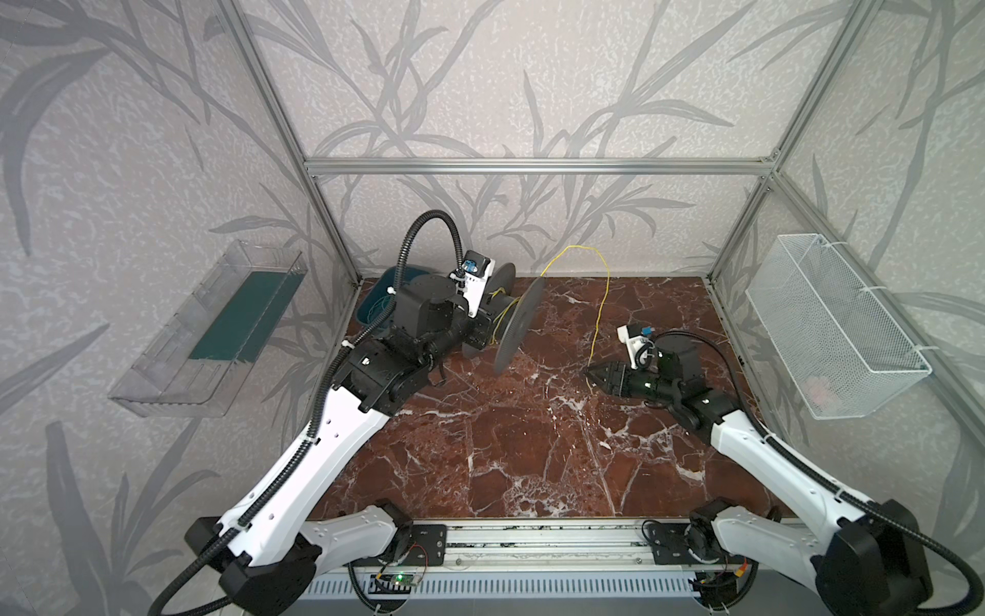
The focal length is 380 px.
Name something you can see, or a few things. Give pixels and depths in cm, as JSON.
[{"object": "aluminium frame rail", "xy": [315, 168], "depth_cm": 95.9}, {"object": "white wire mesh basket", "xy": [857, 363], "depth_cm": 61.6}]
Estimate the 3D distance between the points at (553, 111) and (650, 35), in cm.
24.0
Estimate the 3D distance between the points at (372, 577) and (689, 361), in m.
0.708
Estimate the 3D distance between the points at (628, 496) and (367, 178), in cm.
100.9
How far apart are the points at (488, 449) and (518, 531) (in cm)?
17.9
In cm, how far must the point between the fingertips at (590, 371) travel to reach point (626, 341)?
10.8
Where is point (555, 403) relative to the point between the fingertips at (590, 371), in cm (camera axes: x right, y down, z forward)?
-6.0, 10.6, 15.8
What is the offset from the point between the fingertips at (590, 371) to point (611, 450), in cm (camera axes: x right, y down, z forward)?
6.4, 19.6, 8.0
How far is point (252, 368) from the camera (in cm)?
63.9
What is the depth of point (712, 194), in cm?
105.8
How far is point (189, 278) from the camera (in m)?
0.656
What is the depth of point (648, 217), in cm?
111.9
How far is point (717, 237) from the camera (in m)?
1.172
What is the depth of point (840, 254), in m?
0.760
